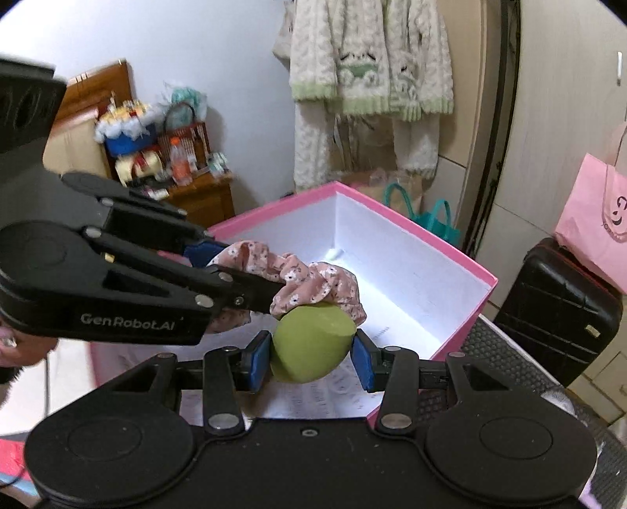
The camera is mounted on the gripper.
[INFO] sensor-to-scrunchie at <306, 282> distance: 15 cm
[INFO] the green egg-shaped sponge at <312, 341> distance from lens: 13 cm
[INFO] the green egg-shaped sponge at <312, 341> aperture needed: 4 cm
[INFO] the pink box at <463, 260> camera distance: 22 cm
